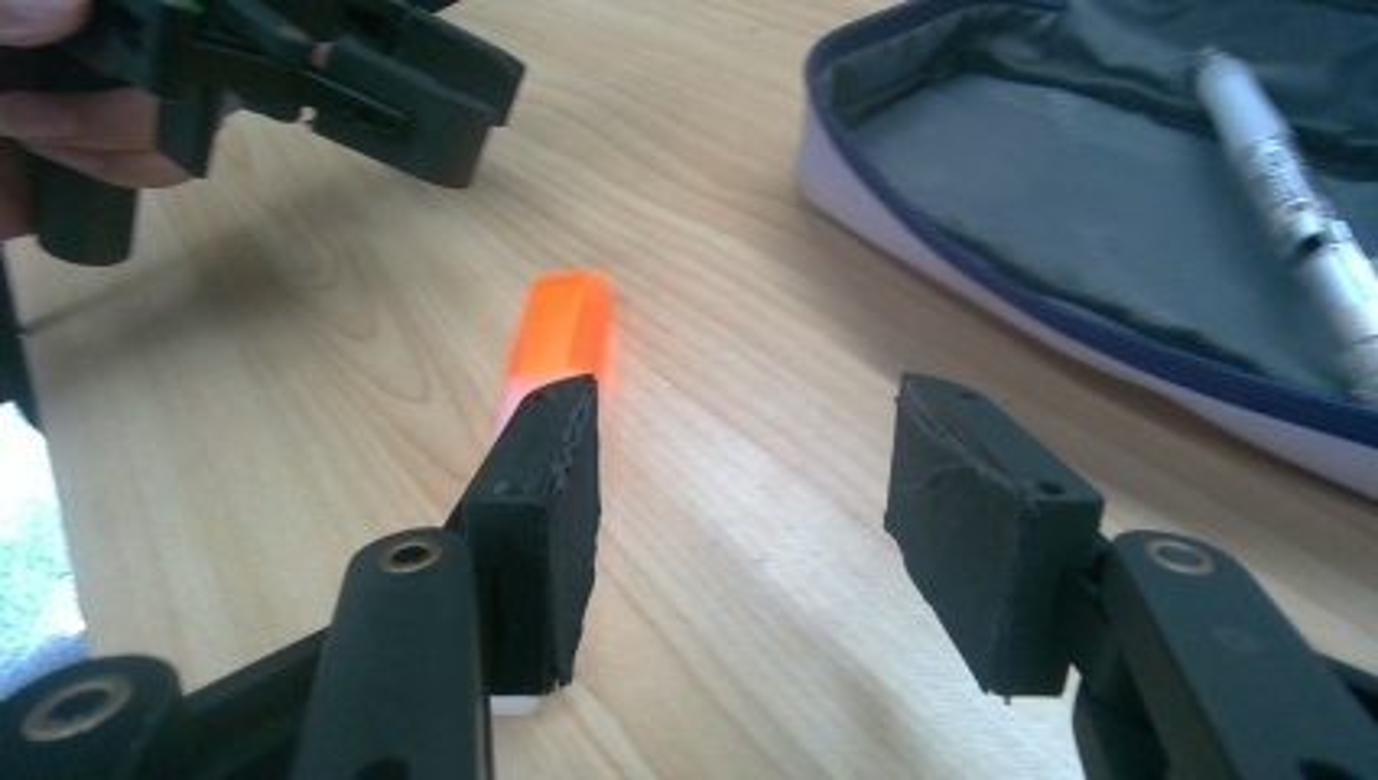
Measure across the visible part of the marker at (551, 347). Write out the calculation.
Physical size ~ 2.7 cm
Edges: (515, 347), (612, 347)
Size in the image = 612 - 515 = 97 px
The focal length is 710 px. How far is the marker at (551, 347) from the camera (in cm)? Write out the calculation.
Depth = focal length * physical size / size in the image = 710 * 2.7 / 97 = 19.8 cm
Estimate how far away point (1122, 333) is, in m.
0.136
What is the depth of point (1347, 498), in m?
0.141
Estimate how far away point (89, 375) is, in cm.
23.8
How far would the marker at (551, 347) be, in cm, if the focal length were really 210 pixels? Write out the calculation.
Depth = focal length * physical size / size in the image = 210 * 2.7 / 97 = 5.8 cm
